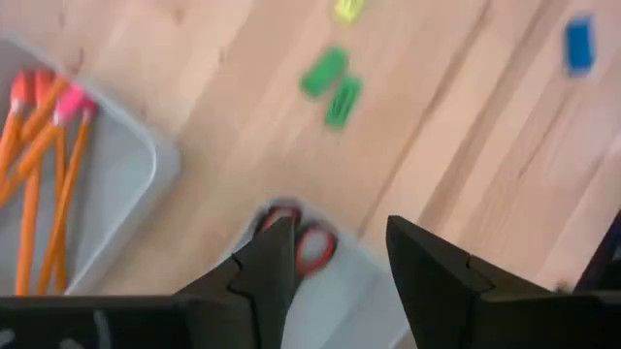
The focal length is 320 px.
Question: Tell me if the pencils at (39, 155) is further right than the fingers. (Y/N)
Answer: N.

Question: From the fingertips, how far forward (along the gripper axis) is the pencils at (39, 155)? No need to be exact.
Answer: 5 inches.

